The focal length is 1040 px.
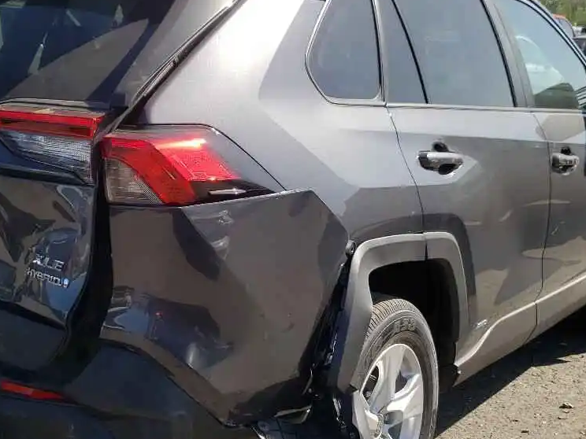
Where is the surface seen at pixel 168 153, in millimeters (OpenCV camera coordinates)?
(-315, -168, 2602)

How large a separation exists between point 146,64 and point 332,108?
0.69m

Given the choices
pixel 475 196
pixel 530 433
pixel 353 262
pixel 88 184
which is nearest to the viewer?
pixel 88 184

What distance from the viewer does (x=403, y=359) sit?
352cm

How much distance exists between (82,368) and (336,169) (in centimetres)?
95

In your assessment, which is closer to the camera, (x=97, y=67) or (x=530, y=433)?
(x=97, y=67)

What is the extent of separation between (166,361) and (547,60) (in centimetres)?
291

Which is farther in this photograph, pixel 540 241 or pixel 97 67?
pixel 540 241

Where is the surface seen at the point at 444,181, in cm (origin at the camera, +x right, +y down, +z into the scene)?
(52, -13, 362)

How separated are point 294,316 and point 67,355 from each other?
0.64m

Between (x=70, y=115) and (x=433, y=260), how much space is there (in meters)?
1.50

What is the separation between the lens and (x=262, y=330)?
2.81 metres

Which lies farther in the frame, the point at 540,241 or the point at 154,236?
the point at 540,241

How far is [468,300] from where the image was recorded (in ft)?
12.6

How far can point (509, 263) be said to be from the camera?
4.16 meters

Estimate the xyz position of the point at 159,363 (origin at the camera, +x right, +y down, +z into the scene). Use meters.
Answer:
(-0.34, 0.37, 2.63)

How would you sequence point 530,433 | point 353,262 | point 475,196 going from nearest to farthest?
point 353,262 < point 475,196 < point 530,433

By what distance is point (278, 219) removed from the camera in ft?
9.27

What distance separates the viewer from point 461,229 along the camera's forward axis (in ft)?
12.2

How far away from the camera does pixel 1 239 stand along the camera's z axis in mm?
2718

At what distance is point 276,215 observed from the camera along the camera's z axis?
282 cm

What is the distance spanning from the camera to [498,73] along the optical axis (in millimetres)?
4346

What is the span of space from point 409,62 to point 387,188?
2.12 ft
